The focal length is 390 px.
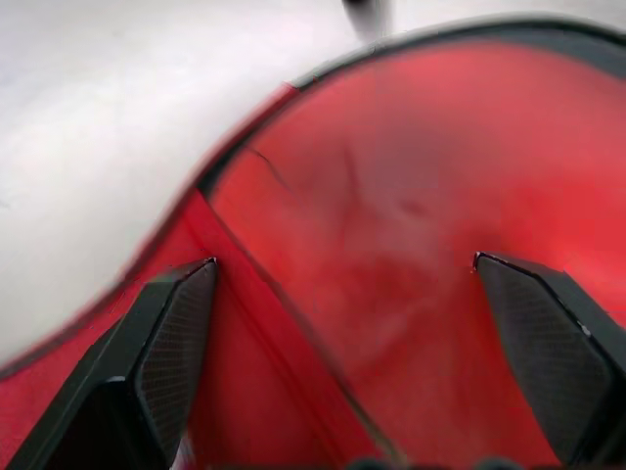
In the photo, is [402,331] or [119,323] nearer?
[119,323]

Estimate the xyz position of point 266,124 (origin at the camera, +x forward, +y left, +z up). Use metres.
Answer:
(0.122, 0.013, 0.035)

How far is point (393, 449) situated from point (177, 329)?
5.4cm

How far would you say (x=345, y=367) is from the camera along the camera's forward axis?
0.092 metres

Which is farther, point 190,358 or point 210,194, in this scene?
point 210,194

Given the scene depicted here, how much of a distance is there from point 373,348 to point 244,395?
3.3 cm

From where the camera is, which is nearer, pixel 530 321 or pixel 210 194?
pixel 530 321

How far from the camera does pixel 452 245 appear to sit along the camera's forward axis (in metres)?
0.105

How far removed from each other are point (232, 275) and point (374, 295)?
38mm

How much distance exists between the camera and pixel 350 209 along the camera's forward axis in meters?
0.110

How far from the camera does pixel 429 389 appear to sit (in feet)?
0.294

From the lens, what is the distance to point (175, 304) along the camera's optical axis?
7.5 cm

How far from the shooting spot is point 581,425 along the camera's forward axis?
0.216 feet

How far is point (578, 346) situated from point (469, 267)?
1.49 inches

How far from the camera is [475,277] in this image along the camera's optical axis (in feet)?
0.328

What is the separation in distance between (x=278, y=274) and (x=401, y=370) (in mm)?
39

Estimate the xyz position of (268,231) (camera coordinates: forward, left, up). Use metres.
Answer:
(0.107, 0.011, 0.001)

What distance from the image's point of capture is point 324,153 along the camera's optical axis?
115 millimetres

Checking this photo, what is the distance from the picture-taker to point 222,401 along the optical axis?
91 mm

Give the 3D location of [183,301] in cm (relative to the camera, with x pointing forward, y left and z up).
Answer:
(8.0, 2.6, -1.4)

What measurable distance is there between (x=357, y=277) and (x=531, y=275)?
0.133 ft
